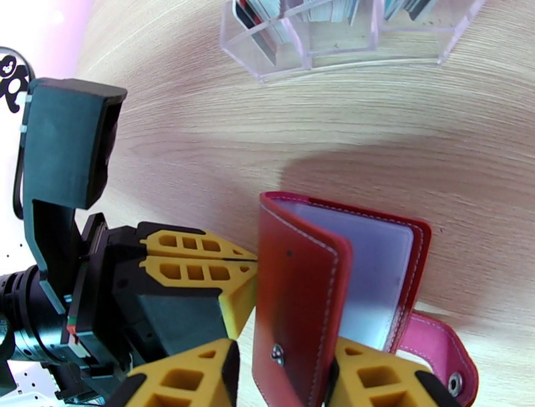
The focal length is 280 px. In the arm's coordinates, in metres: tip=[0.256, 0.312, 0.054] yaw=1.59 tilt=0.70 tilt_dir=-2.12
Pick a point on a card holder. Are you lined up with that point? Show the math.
Card holder: pixel (340, 268)
Spot straight below the gripper: (284, 348)
Offset right in the picture ≈ 0.023 m
Offset up in the picture ≈ 0.038 m
Picture right, in the arm's axes = (cos(yaw), sin(yaw)) = (cos(1.59), sin(1.59)) = (-0.019, 1.000)
Picture up, in the arm's axes = (-sin(yaw), cos(yaw)) = (-1.000, -0.019)
Move = offset right × picture right + offset up × picture up = 0.023 × (-0.019, 1.000) + 0.038 × (-1.000, -0.019) = (-0.038, 0.022) m
Goal = tip + move = (0.256, 0.312) + (-0.038, 0.022) = (0.218, 0.334) m
Distance to move = √((-0.038)² + 0.022²) = 0.044 m
Lined up (within 0.02 m)? 0.044 ≥ 0.02, so no
